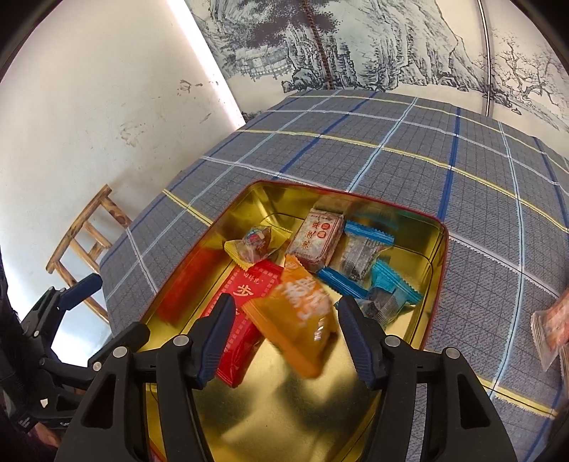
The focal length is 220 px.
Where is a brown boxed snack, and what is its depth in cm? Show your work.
Position in the image: (315, 241)
Opposite edges: (299, 228), (334, 248)
Span in pixels = √((334 − 299)² + (248 − 228)²) = 40 px
Physical span ≈ 3.4 cm
Depth = focal length × physical span / span in pixels = 220 × 3.4 / 40 = 18.7 cm
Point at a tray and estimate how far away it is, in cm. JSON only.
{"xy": [277, 416], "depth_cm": 12.0}
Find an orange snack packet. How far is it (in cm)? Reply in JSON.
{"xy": [295, 316], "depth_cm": 13.1}
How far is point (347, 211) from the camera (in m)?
0.17
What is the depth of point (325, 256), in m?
0.17
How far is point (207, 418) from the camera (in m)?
0.13
